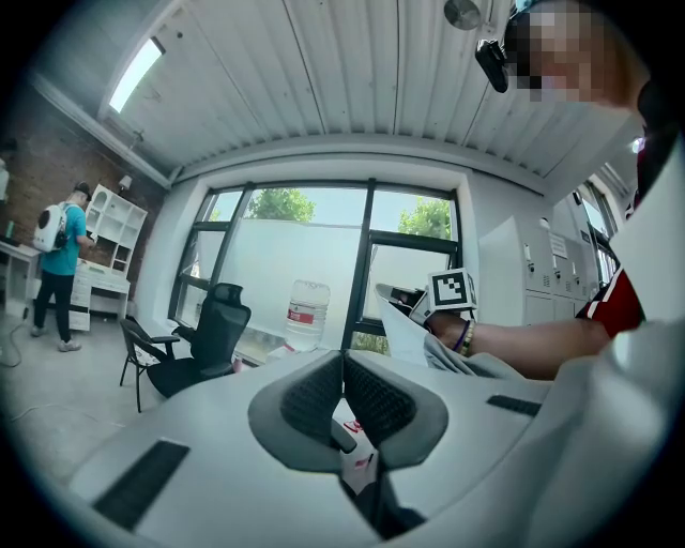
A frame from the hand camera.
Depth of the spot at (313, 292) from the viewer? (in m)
about 1.004 meters

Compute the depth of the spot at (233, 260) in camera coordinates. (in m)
about 1.963 meters

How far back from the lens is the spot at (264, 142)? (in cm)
about 173.4 centimeters

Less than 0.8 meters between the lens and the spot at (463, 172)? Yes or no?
no

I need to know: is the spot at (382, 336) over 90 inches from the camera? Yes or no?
no

